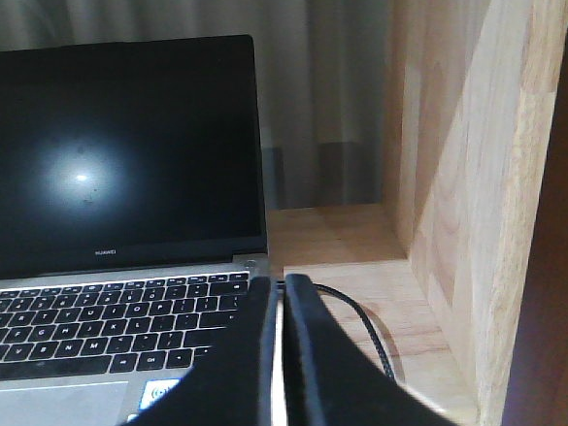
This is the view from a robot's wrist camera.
Which has more distance from the camera: pixel (196, 108) or pixel (193, 411)? Format: JSON
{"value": "pixel (196, 108)"}
Depth reading at pixel (204, 400) in inches? Format: JSON
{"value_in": 2.6}
I'm checking: pixel (20, 342) further than 30 in from the camera? Format: JSON
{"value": false}
Who is nearer to the camera, pixel (181, 90) or pixel (419, 308)? Format: JSON
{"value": "pixel (419, 308)"}
If I'm looking through this camera, how far away is pixel (0, 104) in inches? Format: JSON
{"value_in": 18.2}
I'm wondering how far pixel (204, 400) is from pixel (0, 104). Measure in inches. Format: JSON
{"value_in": 19.5}
